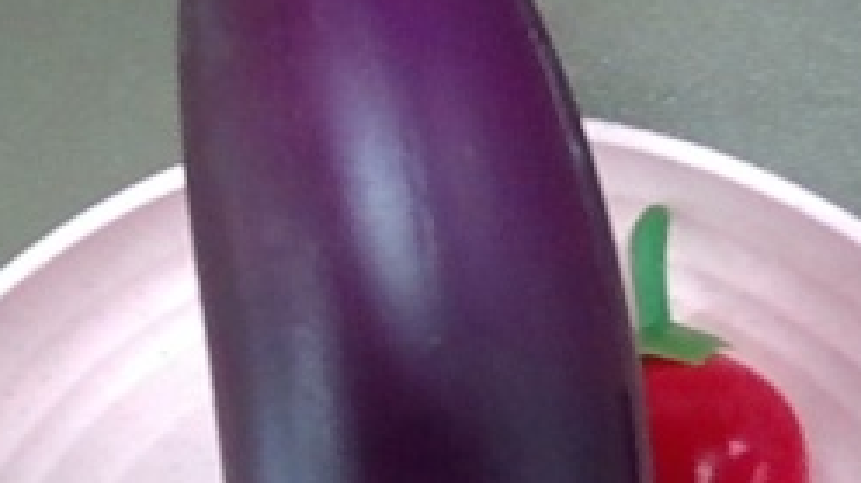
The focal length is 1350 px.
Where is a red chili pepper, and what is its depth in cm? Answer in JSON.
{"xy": [720, 425], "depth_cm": 17.1}
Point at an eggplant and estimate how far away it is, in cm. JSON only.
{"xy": [404, 244], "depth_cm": 10.1}
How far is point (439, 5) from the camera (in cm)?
10.5
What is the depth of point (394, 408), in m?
0.10
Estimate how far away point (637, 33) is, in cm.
20.2
